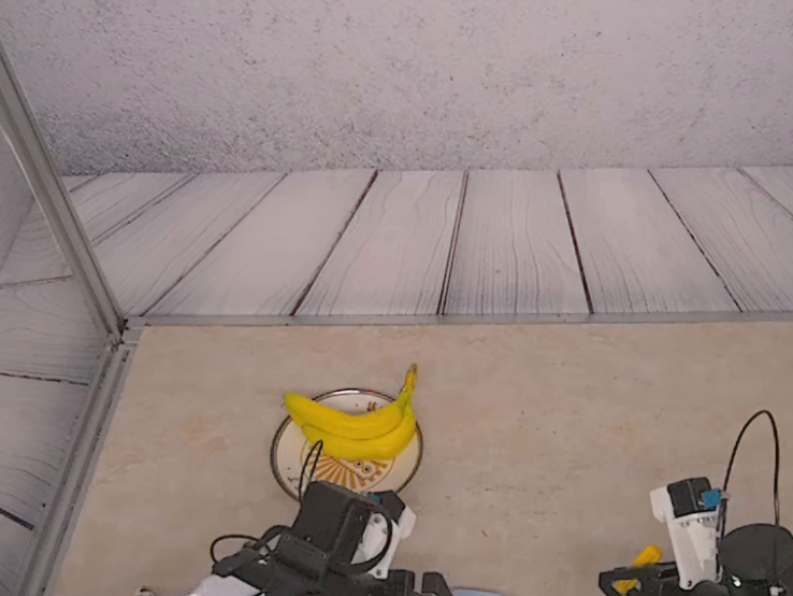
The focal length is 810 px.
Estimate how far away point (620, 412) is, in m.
1.129
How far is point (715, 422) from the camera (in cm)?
111.7
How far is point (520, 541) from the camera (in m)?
0.992
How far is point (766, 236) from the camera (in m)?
1.167
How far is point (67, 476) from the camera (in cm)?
111.5
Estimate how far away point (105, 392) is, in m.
1.187
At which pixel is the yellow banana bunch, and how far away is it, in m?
(370, 435), 1.041 m
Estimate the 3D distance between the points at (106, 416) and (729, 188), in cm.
92.4
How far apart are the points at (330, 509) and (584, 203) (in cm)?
62.4
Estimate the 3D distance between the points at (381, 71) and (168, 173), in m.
0.324
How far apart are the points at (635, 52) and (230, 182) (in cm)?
54.6
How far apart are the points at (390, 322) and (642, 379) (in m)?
0.389
